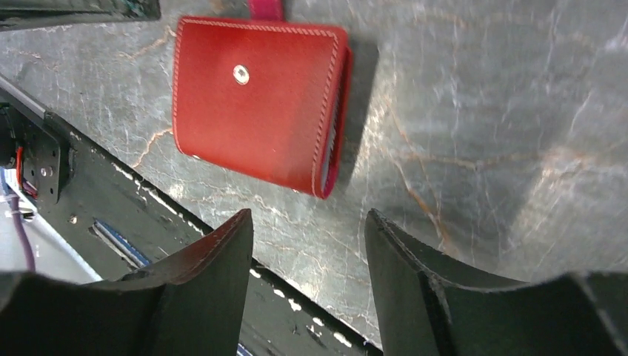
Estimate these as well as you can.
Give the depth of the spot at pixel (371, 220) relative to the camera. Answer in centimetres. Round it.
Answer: 14 centimetres
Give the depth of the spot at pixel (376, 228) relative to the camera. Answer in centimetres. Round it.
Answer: 13 centimetres
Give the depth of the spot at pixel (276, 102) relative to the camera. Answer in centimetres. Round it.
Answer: 15 centimetres
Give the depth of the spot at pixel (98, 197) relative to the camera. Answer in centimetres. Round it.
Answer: 28 centimetres
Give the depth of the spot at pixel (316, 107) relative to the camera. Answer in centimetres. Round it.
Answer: 14 centimetres
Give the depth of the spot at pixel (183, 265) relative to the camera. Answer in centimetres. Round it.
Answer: 8 centimetres
